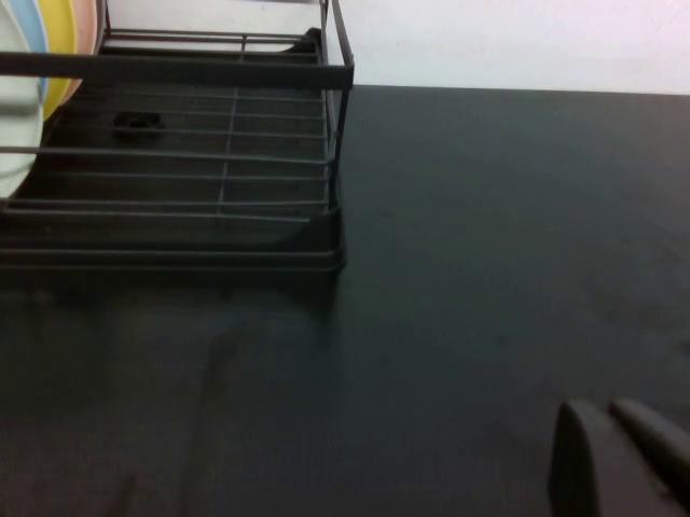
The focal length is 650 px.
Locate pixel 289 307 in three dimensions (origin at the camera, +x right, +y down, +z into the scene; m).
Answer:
(-0.032, 0.021, 0.395)

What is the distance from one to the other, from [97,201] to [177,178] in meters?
0.06

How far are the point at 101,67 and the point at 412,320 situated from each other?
21.9cm

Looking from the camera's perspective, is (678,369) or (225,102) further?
(225,102)

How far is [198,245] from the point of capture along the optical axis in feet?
1.36

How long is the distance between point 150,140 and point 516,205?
285 millimetres

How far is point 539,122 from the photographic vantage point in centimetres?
60.3

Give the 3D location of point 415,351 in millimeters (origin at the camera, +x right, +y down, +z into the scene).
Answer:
(42, 46, 379)

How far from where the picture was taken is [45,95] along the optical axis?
0.42 m

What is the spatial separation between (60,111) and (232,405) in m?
0.32

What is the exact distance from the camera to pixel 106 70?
1.058 feet

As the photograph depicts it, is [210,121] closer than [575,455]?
No

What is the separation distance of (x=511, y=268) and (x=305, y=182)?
161 millimetres

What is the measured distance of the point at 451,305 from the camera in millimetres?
411

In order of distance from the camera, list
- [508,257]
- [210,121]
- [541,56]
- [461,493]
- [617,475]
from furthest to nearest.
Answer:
[541,56] → [210,121] → [508,257] → [461,493] → [617,475]

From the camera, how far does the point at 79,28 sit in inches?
16.86

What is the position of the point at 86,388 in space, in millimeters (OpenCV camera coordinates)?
(-131, 59, 337)

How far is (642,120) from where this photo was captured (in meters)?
0.63

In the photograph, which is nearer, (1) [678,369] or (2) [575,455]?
(2) [575,455]

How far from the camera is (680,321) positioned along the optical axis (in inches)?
16.56

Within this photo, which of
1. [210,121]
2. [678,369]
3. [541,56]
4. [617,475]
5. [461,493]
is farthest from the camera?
[541,56]

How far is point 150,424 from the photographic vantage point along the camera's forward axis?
1.066 feet

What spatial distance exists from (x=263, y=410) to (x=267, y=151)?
242mm
